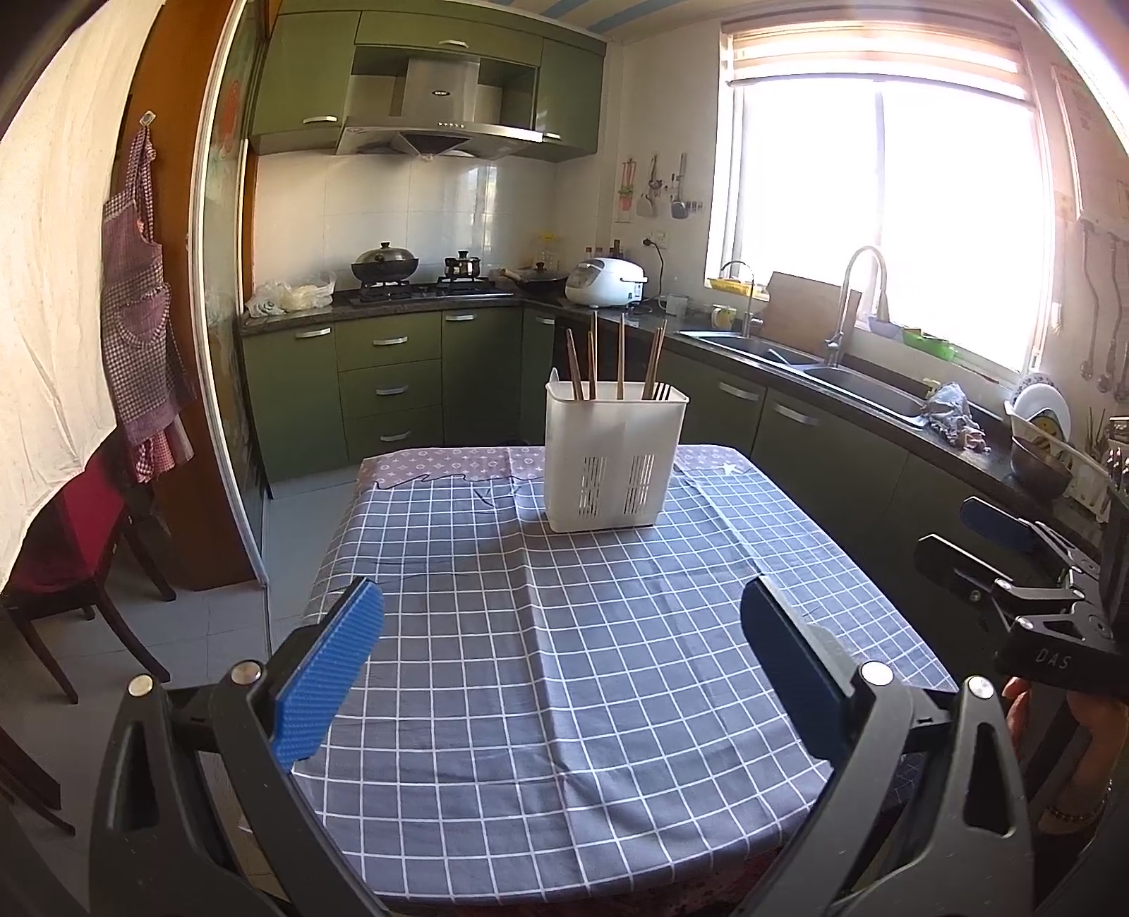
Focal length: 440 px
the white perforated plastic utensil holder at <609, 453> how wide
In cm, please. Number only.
13.9

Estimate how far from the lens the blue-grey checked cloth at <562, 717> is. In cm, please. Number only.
27.5

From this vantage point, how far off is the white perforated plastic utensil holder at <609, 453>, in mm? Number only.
442

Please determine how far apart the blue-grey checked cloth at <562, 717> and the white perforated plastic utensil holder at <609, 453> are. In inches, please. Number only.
10.2

